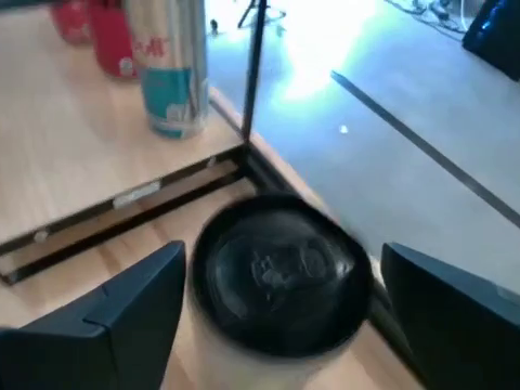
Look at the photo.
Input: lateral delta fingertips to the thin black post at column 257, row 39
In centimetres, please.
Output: 1.3 cm left
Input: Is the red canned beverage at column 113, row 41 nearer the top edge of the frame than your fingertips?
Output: yes
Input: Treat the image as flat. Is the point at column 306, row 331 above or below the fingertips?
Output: below
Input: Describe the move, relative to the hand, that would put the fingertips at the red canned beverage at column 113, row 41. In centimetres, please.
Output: 13.4 cm left, 7.4 cm up, 22.3 cm forward
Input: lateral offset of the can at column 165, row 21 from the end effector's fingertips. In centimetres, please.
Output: 6.8 cm left
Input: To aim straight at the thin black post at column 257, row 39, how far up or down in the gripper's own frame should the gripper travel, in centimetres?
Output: 7.1 cm up
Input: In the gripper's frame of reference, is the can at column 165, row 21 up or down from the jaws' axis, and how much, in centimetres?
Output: 8.1 cm up
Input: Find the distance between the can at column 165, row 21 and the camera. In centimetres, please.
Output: 21.2 cm
